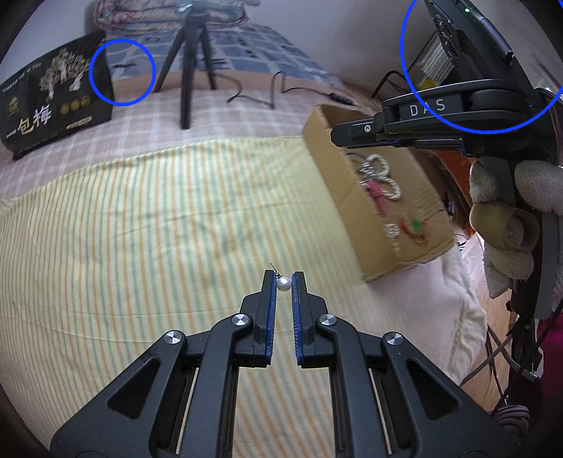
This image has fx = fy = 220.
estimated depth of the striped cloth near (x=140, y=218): 0.184 m.
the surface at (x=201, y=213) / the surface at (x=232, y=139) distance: 0.118 m.
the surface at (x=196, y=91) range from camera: 0.319 m.
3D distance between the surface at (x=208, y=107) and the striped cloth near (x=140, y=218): 0.219 m.
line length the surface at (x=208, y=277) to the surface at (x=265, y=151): 0.183 m.
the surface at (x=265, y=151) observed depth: 0.285 m.
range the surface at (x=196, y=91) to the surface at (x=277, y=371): 0.430 m.
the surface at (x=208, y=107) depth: 0.304 m.
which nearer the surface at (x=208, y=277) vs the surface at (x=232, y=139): The surface at (x=208, y=277).
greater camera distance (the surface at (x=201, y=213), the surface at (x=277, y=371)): The surface at (x=201, y=213).
